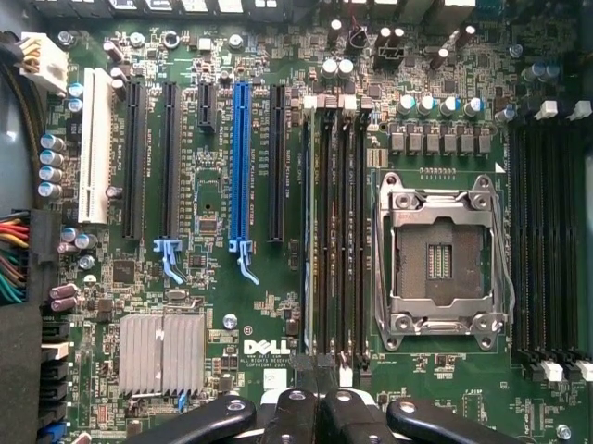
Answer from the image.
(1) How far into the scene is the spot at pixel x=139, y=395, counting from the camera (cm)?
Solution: 19.8 centimetres
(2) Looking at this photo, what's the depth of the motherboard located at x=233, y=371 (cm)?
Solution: 20.9 centimetres
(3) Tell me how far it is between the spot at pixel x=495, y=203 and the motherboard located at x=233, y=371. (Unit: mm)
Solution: 182 millimetres
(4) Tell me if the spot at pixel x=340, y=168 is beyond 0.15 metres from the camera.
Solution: yes
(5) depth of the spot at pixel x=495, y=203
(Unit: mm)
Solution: 214 millimetres
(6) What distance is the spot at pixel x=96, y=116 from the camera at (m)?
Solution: 0.202 metres
